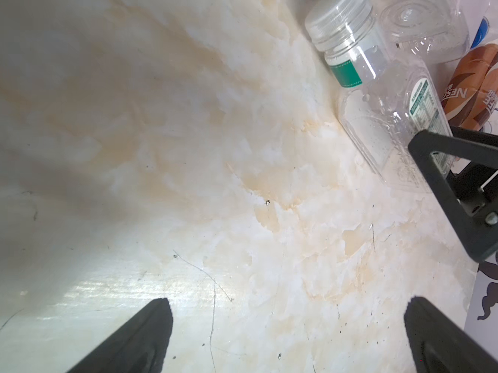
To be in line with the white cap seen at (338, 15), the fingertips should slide 3.6 cm right.
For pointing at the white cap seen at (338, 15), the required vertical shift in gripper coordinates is up.
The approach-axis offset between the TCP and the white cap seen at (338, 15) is 12.4 cm.
